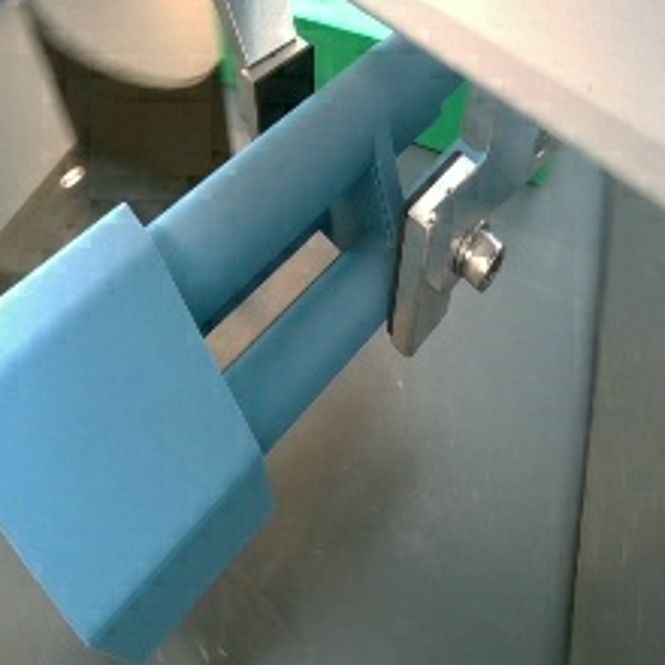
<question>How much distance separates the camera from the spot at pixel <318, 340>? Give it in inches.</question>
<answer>5.1</answer>
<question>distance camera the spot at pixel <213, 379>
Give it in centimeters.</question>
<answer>9.8</answer>
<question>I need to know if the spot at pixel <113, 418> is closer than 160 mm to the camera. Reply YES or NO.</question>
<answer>YES</answer>
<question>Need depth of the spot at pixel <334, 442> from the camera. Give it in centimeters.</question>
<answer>22.3</answer>
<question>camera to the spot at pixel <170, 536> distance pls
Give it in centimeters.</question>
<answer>9.4</answer>
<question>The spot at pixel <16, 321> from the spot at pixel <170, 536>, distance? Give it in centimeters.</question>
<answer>4.2</answer>
